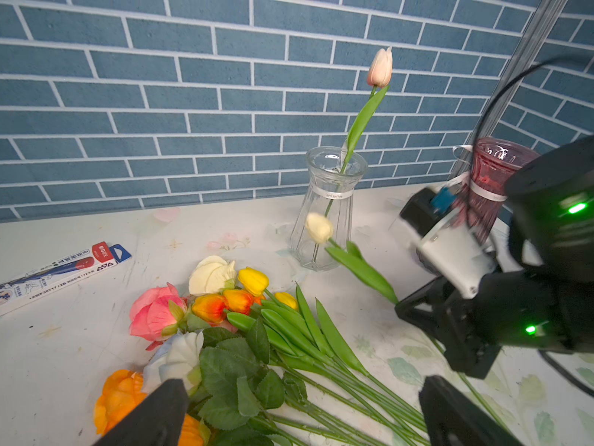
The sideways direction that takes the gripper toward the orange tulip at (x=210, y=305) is left.
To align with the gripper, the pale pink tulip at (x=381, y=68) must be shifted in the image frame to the left.
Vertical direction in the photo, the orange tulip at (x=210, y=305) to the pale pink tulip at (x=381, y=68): up.
